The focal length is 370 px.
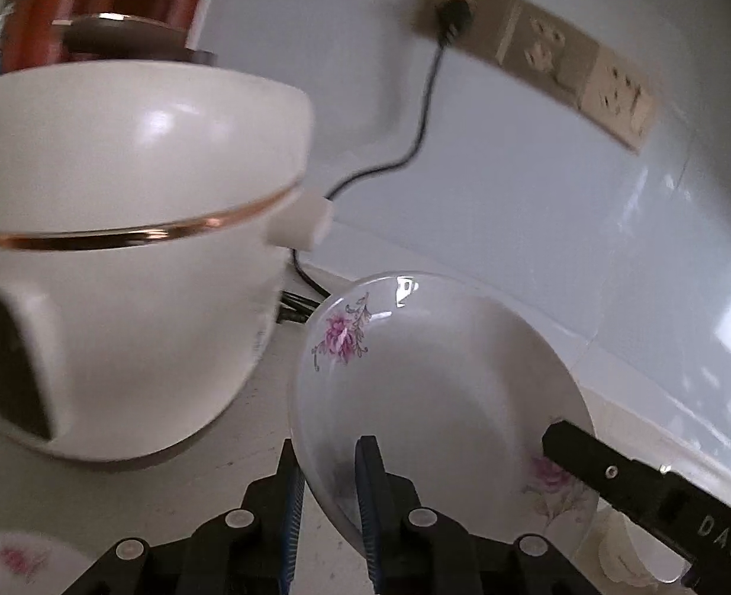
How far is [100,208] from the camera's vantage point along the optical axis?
0.074 meters

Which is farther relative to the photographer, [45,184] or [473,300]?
[473,300]

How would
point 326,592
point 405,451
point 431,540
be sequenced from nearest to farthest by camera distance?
point 431,540, point 405,451, point 326,592

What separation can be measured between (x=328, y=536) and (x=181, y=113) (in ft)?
0.669

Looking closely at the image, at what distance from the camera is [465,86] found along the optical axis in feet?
0.829

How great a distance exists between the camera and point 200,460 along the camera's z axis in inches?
7.04

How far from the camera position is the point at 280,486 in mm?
77

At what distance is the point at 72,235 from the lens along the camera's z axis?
71mm

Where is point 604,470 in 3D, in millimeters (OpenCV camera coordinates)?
(90, 57, 101)

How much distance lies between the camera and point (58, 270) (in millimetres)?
71

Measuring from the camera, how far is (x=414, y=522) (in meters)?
0.064

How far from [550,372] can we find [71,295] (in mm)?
180

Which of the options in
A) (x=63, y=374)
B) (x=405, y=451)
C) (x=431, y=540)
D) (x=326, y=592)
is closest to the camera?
(x=431, y=540)

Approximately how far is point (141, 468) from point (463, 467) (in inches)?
6.60

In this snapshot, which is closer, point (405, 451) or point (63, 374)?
point (63, 374)

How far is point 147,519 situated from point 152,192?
0.518 feet

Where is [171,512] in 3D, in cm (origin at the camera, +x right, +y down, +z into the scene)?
(-9.8, 10.9, 14.4)

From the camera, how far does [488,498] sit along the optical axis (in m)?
0.117

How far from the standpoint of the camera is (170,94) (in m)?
0.077

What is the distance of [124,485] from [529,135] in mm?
371

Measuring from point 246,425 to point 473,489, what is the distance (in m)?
0.152

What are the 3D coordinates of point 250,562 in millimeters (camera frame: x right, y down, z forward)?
(-21, 50, 53)
